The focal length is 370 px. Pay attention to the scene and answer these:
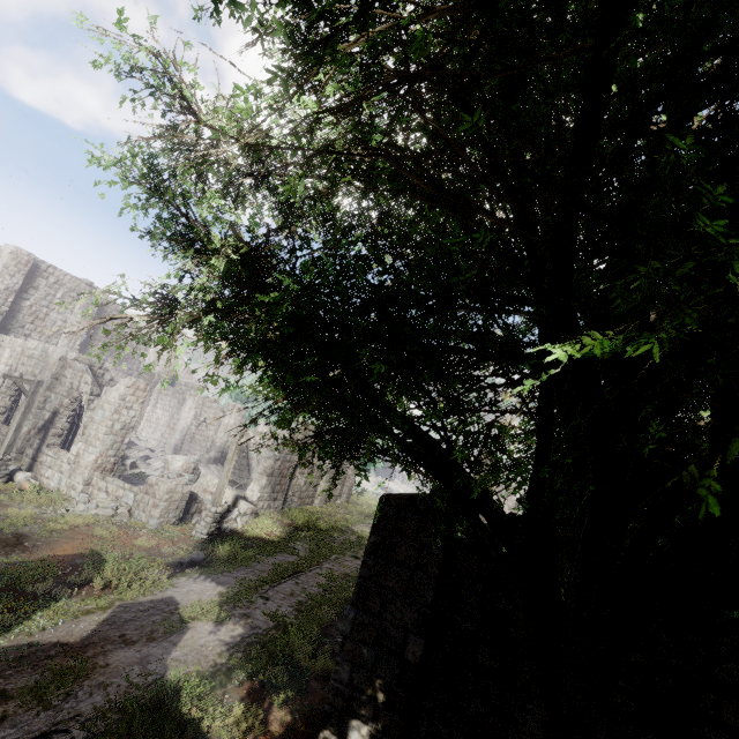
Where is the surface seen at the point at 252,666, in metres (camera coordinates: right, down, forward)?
(-2.59, 6.57, 8.16)

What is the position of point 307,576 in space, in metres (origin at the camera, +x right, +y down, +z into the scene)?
(-2.34, 7.85, 13.99)

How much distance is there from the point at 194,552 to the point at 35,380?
12014mm

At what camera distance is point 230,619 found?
384 inches

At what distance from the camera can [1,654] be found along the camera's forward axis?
6.75m

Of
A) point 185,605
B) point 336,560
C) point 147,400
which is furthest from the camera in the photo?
point 147,400

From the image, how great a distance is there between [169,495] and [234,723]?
10331 mm

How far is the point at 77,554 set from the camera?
11.2 meters

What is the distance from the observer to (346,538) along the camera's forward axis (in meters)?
20.4

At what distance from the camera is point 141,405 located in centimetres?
1844

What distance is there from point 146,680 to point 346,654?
13.5 feet

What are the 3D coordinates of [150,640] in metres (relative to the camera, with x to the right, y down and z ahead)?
(-4.83, 5.97, 8.15)

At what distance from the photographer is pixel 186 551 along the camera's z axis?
13336mm

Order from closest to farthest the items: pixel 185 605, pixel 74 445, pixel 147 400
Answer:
pixel 185 605 < pixel 74 445 < pixel 147 400

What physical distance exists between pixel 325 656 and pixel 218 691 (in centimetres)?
262

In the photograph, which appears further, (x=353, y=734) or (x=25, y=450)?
(x=25, y=450)

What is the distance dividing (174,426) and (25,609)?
2842cm

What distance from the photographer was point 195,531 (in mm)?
15352

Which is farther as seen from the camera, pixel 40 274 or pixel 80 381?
pixel 40 274

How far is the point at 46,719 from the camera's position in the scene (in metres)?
5.76

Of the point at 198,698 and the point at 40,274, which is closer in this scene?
the point at 198,698

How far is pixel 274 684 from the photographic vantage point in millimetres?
7879

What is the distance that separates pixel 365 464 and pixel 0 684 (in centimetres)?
800
